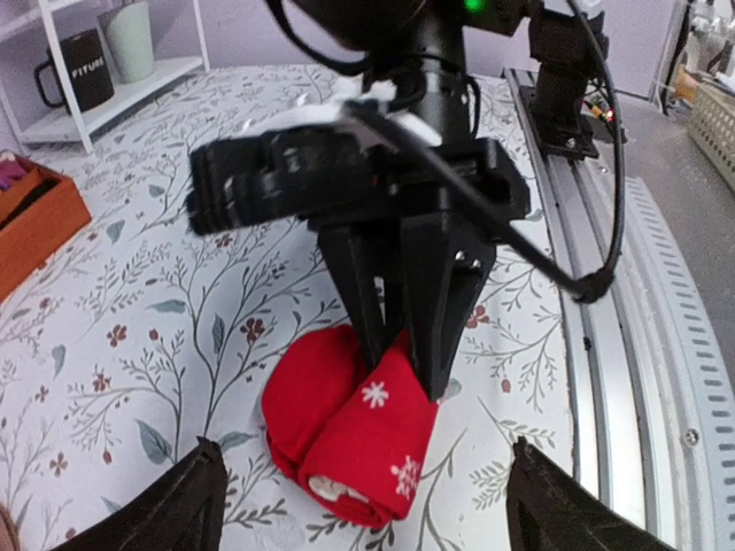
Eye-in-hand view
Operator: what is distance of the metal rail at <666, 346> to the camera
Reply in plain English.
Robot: 19.8 centimetres or so.
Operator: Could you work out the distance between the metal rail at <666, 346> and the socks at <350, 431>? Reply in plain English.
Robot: Approximately 21.0 centimetres.
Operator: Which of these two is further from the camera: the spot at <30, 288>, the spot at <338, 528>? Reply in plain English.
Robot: The more distant is the spot at <30, 288>.
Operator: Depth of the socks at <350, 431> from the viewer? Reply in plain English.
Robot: It's roughly 13.7 centimetres from the lens.
